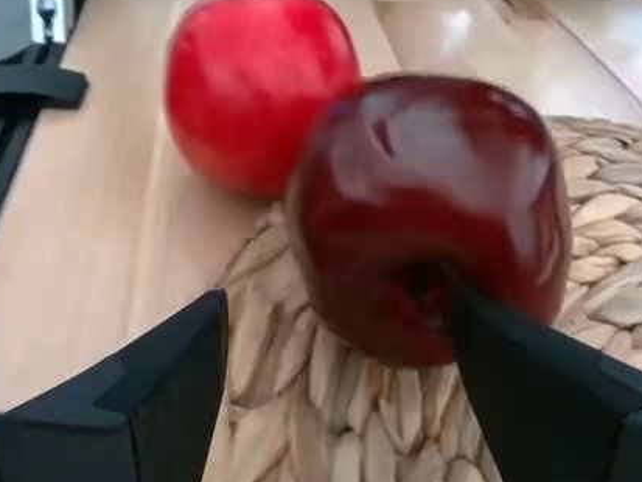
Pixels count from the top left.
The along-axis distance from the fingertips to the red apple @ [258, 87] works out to 0.082 meters.
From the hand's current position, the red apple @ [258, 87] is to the left.
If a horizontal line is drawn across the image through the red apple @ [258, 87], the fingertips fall below it.
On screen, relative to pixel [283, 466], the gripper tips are higher.
